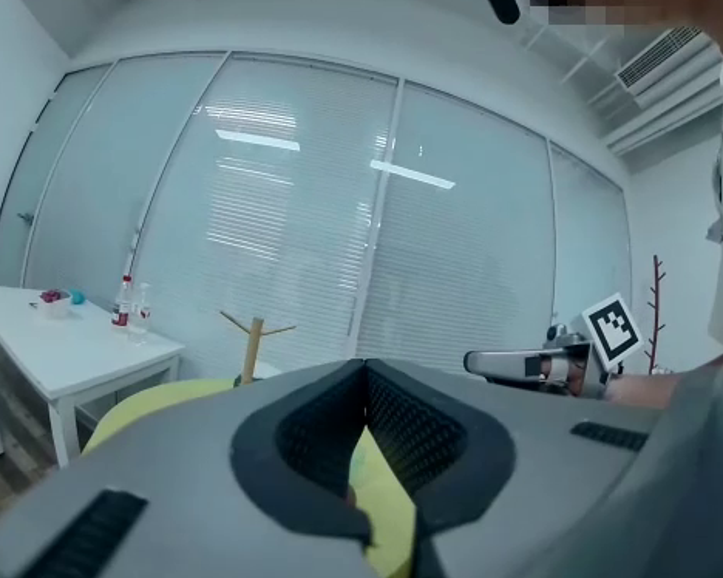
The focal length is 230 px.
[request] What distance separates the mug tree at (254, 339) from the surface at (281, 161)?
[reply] approximately 35.0 inches
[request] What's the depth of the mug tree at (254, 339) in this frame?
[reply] approximately 17.0 inches
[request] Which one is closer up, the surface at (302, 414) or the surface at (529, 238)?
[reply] the surface at (302, 414)
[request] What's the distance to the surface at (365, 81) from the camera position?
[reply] approximately 39.9 inches
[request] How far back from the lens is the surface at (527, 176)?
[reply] approximately 44.6 inches
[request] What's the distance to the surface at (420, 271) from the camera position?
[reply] approximately 41.0 inches
